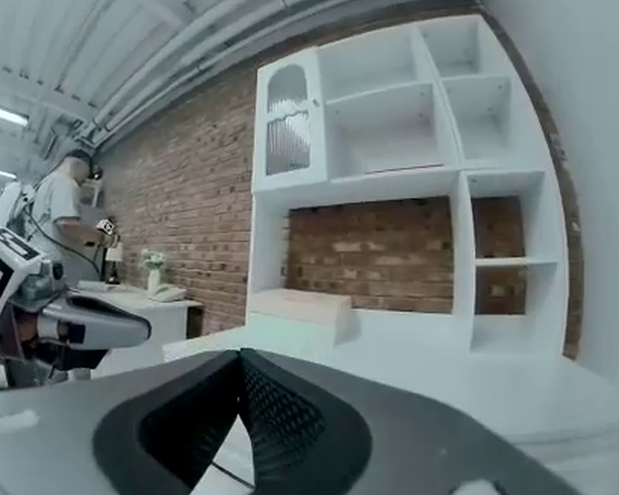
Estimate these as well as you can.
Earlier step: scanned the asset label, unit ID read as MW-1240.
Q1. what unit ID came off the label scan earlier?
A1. MW-1240

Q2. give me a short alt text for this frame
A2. Gripper view of a white desk with shelves

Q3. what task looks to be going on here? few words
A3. Unclear; gripper is facing a desk with a box

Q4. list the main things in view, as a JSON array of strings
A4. ["gripper fingers", "white desk with hutch", "box on the desk", "brick wall", "person in a cap", "robot arm", "vase of flowers", "lamp", "side table", "ceiling pipes"]

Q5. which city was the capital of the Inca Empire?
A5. Cusco

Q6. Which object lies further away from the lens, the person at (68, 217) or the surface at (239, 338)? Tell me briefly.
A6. The person at (68, 217).

